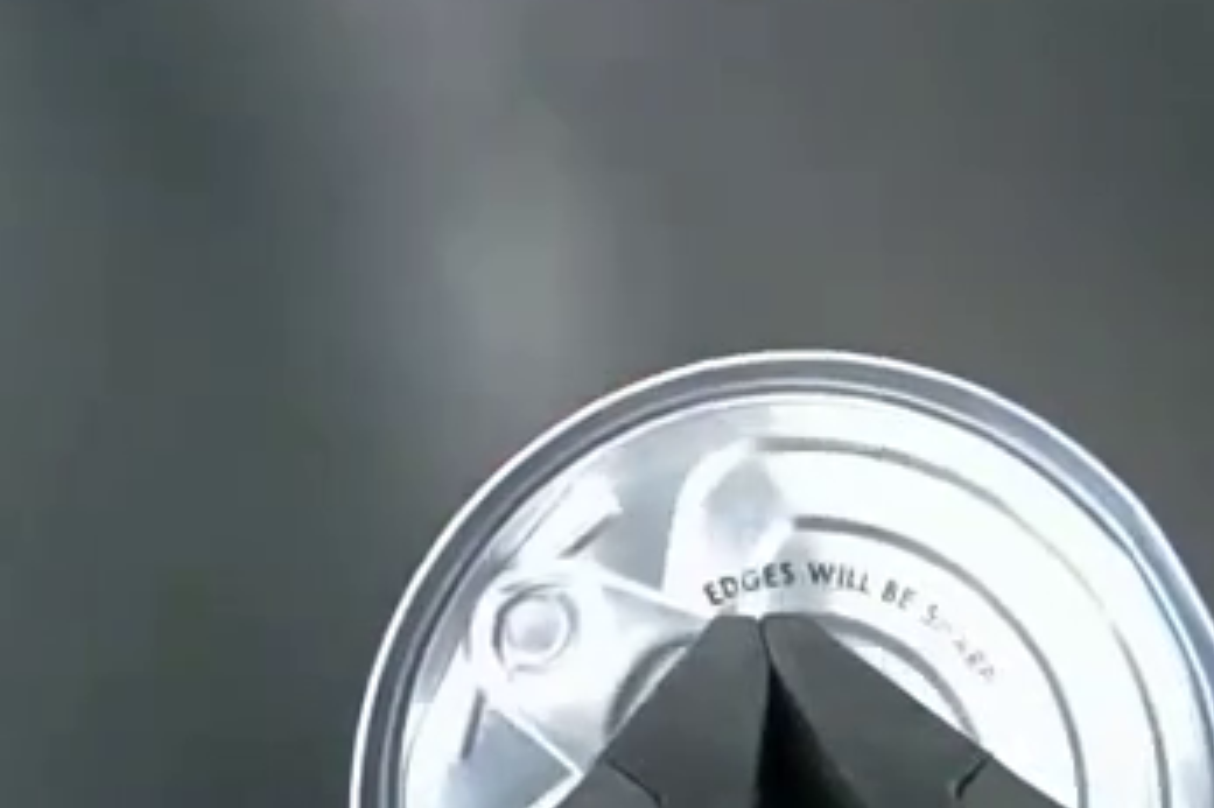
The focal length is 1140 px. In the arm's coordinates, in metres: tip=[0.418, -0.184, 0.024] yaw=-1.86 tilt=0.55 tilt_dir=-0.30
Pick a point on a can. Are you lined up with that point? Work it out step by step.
Can: at (823, 484)
Going straight down, the gripper lands at: (749, 679)
Error right in the picture ≈ 0.009 m
Error up in the picture ≈ 0.022 m
Picture right, in the arm's axes = (cos(yaw), sin(yaw)) = (cos(-1.86), sin(-1.86)) = (-0.285, -0.958)
Picture up, in the arm's axes = (-sin(yaw), cos(yaw)) = (0.958, -0.285)
Move = error right × picture right + error up × picture up = 0.009 × (-0.285, -0.958) + 0.022 × (0.958, -0.285) = (0.019, -0.015) m
Target = tip + move = (0.418, -0.184) + (0.019, -0.015) = (0.437, -0.199) m
Length of the move = √(0.019² + (-0.015)²) = 0.024 m
Lined up (within 0.02 m)? 0.024 ≥ 0.02, so no
